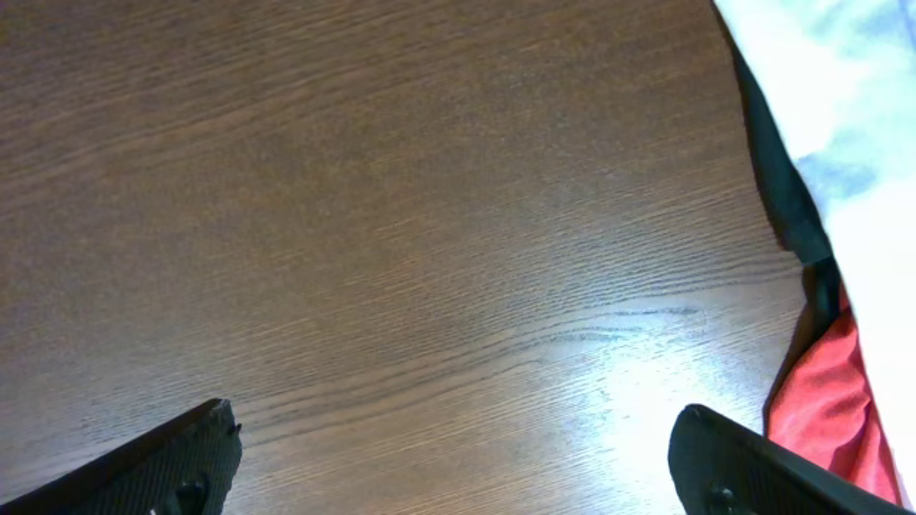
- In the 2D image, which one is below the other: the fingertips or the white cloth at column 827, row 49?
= The fingertips
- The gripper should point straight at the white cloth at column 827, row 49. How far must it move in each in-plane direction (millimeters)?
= 181 to the right, then 70 up
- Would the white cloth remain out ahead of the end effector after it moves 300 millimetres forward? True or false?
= False
